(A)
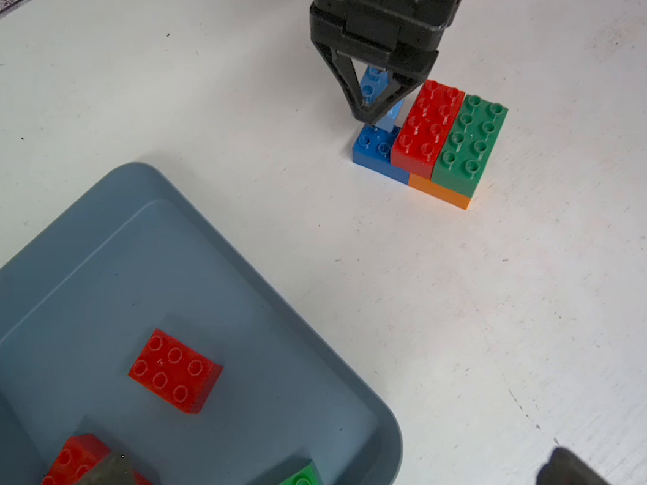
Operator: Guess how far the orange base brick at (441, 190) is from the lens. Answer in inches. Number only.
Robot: 11.8
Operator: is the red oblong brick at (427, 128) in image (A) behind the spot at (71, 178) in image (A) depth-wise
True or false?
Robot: false
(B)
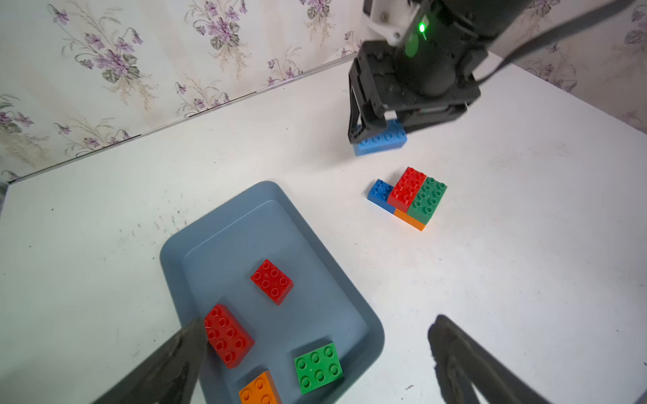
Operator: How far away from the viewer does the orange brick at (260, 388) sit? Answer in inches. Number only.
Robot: 9.5
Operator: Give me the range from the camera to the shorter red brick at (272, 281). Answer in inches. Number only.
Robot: 11.7
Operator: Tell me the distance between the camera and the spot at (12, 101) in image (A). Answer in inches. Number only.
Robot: 15.7
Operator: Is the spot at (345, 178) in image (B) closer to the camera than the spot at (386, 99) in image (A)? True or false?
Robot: false
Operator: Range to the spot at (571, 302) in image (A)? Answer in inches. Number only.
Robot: 10.9
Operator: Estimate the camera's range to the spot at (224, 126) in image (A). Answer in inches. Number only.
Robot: 14.1
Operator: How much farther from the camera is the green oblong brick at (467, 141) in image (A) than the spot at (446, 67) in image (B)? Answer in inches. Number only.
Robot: 4.5
